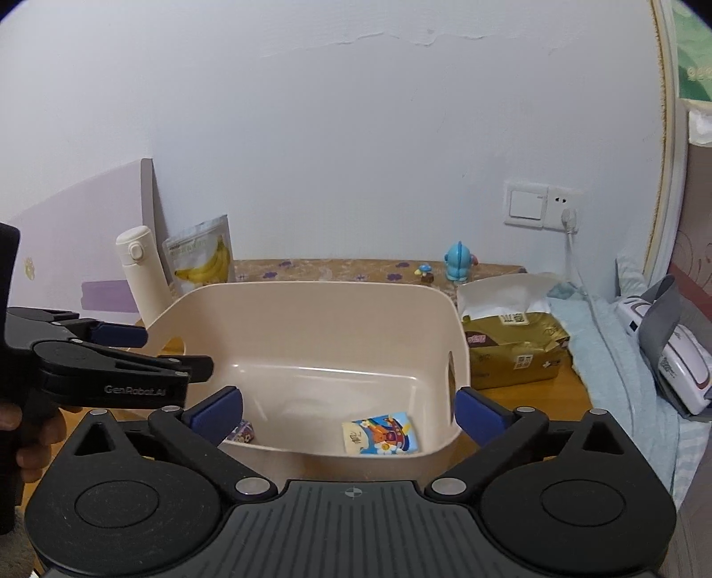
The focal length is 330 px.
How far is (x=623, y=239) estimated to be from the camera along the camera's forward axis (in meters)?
0.551

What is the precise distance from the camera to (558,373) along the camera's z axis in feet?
1.159

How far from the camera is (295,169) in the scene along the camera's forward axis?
0.620 meters

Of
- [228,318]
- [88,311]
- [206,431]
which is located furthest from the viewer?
[88,311]

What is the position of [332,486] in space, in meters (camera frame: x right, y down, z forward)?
(-0.004, 0.033, 0.058)

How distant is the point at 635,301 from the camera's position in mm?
440

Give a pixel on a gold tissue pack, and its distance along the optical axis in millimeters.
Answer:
(511,348), 330 millimeters

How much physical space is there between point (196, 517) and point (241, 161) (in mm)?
710

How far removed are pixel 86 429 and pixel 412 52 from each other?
663mm

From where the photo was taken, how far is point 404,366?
0.380 metres

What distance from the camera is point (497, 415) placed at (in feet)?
0.320

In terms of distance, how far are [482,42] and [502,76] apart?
7.5 centimetres

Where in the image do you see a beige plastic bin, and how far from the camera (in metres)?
[311, 319], 0.376 metres

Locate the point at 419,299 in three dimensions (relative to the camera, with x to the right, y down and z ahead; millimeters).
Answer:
(68, -15, 337)

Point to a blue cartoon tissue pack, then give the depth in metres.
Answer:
[381,433], 0.295 metres

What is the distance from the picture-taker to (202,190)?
0.672m

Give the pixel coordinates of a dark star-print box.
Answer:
(242, 431)

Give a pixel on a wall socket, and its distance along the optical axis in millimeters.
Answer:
(558,210), 557 millimeters

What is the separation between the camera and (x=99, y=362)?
0.130m

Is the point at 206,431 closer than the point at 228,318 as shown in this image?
Yes

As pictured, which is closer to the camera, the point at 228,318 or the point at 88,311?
the point at 228,318

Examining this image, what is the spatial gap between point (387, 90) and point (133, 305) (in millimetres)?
789
